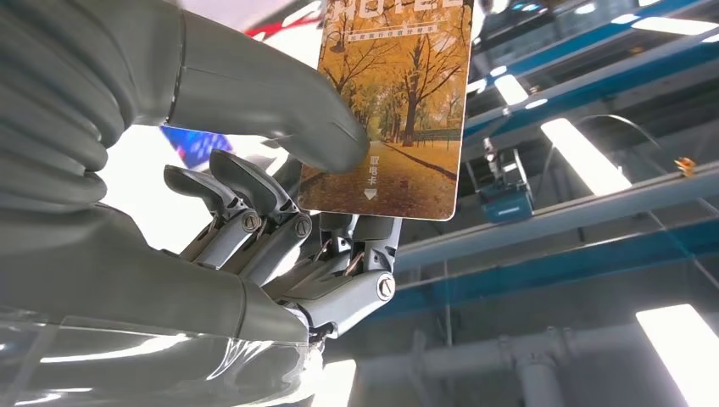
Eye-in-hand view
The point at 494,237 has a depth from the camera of 232 cm.
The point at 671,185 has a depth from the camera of 198 cm.
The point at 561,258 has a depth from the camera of 185 cm.
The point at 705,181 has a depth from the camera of 193 cm.
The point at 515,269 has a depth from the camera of 194 cm.
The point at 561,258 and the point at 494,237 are 50 cm apart.
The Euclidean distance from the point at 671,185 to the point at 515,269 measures 99 cm.
